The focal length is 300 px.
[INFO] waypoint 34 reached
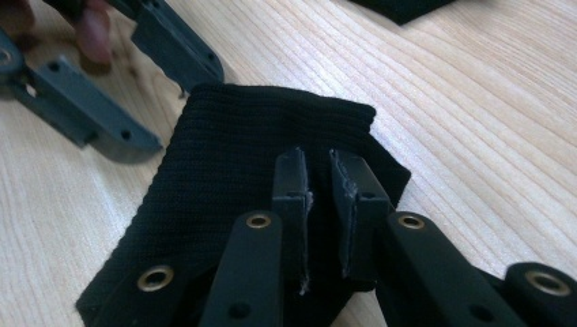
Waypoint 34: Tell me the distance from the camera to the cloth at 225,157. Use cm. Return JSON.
{"answer_cm": 9.5}

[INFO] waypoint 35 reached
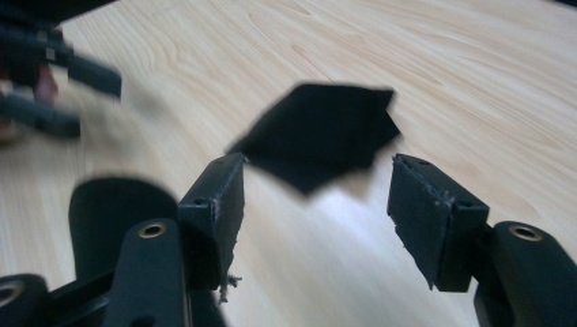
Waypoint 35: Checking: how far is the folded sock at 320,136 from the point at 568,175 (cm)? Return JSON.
{"answer_cm": 17.5}

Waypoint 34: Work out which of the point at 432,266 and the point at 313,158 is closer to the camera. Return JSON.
{"answer": "point at 432,266"}

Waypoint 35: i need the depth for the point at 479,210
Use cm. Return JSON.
{"answer_cm": 6.8}

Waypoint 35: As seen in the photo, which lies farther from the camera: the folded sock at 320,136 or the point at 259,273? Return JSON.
{"answer": "folded sock at 320,136"}

